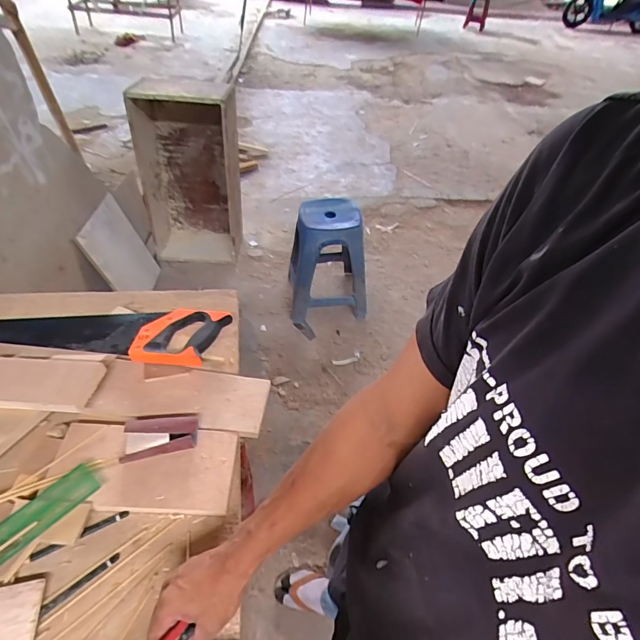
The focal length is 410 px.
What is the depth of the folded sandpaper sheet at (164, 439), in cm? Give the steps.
Edge pixels: (125, 442), (198, 426)
Physical span ~ 10.8 cm
Span in the image = sqrt((198 - 125)**2 + (442 - 426)**2) = 75 px
Depth = focal length * physical span / span in the image = 410 * 10.8 / 75 = 59.0 cm
